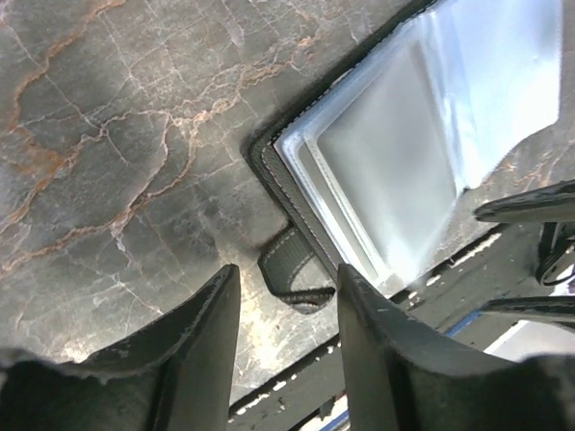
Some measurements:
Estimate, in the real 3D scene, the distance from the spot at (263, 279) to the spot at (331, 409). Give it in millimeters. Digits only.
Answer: 117
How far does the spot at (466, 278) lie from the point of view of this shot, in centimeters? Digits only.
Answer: 26
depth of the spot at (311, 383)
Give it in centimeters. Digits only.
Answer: 22
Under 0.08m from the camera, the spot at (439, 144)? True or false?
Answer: false
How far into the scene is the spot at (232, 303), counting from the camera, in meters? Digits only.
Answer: 0.12
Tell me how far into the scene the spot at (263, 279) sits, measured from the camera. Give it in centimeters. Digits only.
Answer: 17
